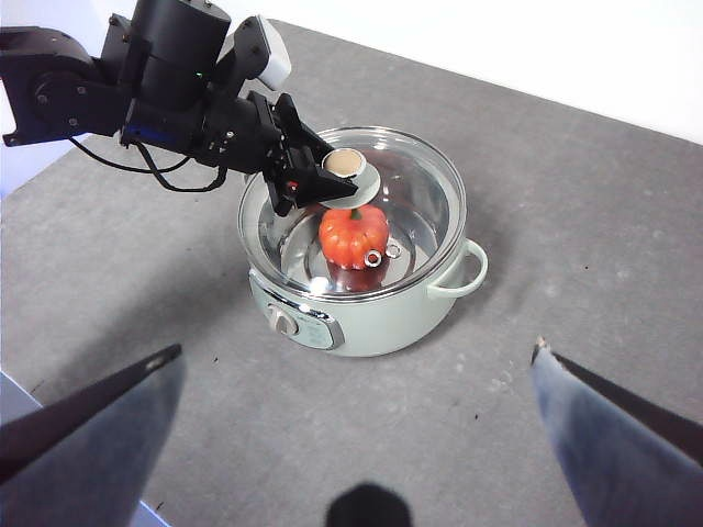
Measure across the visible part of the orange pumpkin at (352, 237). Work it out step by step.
Real size ≈ 7.8 cm
Edges: (319, 237), (387, 237)
Size in pixels = 387 - 319 = 68 px
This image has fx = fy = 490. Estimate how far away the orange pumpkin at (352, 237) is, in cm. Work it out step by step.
Distance from the camera = focal length · real size / size in pixels = 490 · 7.8 / 68 = 56.2 cm
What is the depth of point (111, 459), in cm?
9.5
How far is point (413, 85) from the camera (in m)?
0.855
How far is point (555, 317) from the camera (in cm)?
57.6
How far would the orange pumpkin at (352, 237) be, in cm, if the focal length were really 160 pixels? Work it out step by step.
Distance from the camera = focal length · real size / size in pixels = 160 · 7.8 / 68 = 18.4 cm
